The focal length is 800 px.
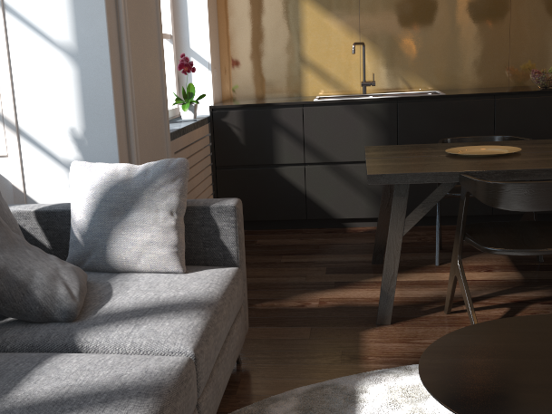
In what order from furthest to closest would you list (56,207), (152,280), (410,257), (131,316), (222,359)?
1. (410,257)
2. (56,207)
3. (152,280)
4. (222,359)
5. (131,316)

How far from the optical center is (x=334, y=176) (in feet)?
18.3

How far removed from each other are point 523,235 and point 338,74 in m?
2.96

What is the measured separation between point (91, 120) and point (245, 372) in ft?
4.22

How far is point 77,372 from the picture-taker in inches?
78.5

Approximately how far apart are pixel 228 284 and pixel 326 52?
3.57 meters

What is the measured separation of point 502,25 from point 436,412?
401cm

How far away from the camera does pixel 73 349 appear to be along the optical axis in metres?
2.25

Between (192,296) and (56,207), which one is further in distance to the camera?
(56,207)

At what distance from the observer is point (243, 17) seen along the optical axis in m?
6.13

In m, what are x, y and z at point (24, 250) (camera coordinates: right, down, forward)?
(-0.83, 0.14, 2.60)

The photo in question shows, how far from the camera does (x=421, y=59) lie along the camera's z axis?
6065mm

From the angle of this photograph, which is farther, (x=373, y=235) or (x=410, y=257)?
(x=373, y=235)

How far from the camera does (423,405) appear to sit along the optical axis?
2719mm

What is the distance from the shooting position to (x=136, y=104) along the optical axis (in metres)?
3.80

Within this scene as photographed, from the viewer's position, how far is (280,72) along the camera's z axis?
243 inches

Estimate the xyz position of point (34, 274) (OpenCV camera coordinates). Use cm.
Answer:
(-76, 21, 247)

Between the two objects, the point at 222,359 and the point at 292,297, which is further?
the point at 292,297

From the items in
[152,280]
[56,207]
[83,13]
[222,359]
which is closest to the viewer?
[222,359]

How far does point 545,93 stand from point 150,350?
395cm

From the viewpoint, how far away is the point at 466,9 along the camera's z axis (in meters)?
5.97

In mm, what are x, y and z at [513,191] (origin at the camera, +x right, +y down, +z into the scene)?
(916, -57, 3158)

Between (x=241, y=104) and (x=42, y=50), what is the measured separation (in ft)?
7.34
